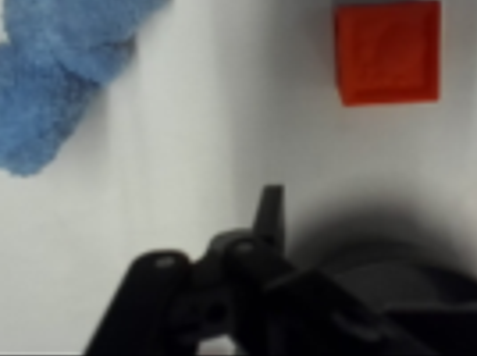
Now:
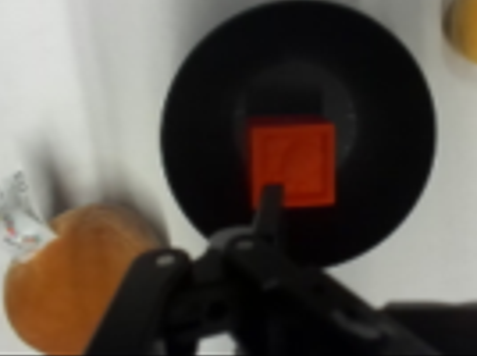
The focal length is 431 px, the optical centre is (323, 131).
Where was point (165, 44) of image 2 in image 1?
hidden
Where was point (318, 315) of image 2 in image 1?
on the gripper
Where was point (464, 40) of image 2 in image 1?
out of view
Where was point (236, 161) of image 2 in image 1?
hidden
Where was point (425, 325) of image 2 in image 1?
on the gripper
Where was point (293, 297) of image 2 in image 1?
on the gripper
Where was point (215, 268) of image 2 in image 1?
on the gripper
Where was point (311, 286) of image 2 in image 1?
on the gripper
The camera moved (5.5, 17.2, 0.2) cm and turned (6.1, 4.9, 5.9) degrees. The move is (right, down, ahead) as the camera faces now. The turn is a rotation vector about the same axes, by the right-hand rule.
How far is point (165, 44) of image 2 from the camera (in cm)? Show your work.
Same point in image 1: hidden, so can't triangulate
Depth by eye ≈ 30.1 cm
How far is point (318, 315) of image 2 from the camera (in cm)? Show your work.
Same point in image 1: it moves with the camera, so can't triangulate
Depth by eye ≈ 8.1 cm
